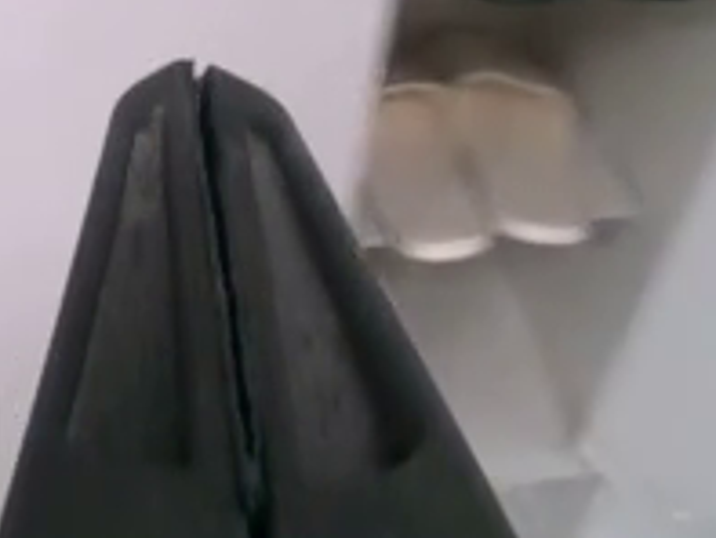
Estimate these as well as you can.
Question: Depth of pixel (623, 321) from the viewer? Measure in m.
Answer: 0.869 meters

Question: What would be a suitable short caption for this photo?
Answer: Dark gripper near pale slipper-like items

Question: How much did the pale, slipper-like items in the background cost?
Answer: The photo gives no price for them, so I can't tell.

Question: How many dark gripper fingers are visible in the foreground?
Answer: Two

